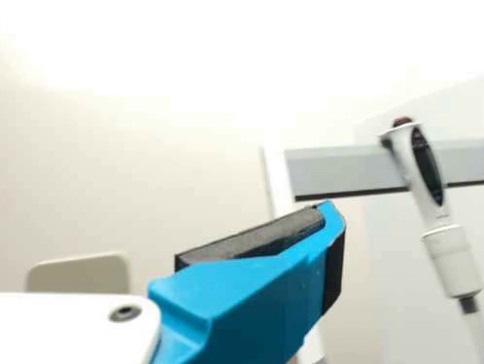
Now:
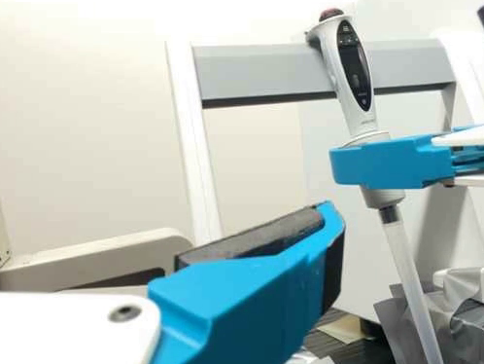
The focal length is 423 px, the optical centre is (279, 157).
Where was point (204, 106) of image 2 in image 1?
[297, 201]
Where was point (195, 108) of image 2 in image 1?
[289, 203]
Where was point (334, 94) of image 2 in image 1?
[407, 190]
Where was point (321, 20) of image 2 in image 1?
[394, 127]
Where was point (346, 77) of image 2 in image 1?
[420, 176]
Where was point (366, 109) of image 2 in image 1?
[441, 205]
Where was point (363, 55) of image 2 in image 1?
[433, 158]
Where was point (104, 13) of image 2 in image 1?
[184, 105]
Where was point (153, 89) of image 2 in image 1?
[222, 170]
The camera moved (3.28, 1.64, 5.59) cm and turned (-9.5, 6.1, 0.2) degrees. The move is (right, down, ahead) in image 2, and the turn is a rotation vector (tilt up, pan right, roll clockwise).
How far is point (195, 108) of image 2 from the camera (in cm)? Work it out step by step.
Match in image 1: (289, 203)
Lens distortion: small
Corrected for the turn = (289, 203) rotated by (9.5, -6.1, -0.2) degrees = (244, 133)
Shift in x = 244 − 195 = 49 px
Pixels from centre = 244 − 279 = -35 px
Depth = (focal length × move right − pixels from centre × move ahead) ÷ shift = (423 × 3.28 − (-35) × 5.59) ÷ 49 = (1387.44 − (-195.65)) ÷ 49 = 1583.09 ÷ 49 = 32.3 cm
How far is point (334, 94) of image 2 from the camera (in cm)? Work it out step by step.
Match in image 1: (407, 190)
Lens distortion: small
Corrected for the turn = (407, 190) rotated by (9.5, -6.1, -0.2) degrees = (359, 119)
Shift in x = 359 − 334 = 25 px
Pixels from centre = 359 − 279 = 80 px
Depth = (focal length × move right − pixels from centre × move ahead) ÷ shift = (423 × 3.28 − 80 × 5.59) ÷ 25 = (1387.44 − 447.2) ÷ 25 = 940.24 ÷ 25 = 37.6 cm
